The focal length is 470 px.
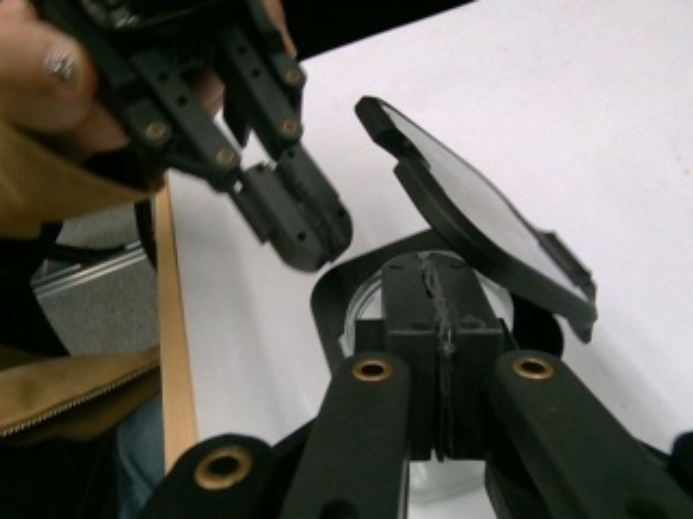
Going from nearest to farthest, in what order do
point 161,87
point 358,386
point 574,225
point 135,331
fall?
1. point 358,386
2. point 161,87
3. point 574,225
4. point 135,331

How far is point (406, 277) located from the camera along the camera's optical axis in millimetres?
98

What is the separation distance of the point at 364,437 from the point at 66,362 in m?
0.359

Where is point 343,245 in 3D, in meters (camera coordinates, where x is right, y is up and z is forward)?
(-0.001, 0.005, 0.164)

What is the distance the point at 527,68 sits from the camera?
391 mm

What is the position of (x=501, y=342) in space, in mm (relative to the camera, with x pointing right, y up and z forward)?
(25, -14, 75)

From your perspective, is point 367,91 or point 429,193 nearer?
point 429,193

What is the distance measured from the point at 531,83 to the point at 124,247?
1121mm

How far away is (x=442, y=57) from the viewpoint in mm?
433

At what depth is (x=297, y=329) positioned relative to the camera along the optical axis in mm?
270

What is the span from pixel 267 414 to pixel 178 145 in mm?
138

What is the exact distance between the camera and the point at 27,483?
0.901 feet

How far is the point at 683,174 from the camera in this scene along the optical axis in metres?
0.276

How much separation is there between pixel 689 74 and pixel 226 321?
38.1 centimetres

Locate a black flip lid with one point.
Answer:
(481, 221)

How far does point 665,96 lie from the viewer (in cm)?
32.6

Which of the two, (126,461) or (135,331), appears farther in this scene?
(135,331)

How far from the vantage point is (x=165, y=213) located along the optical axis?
378 mm
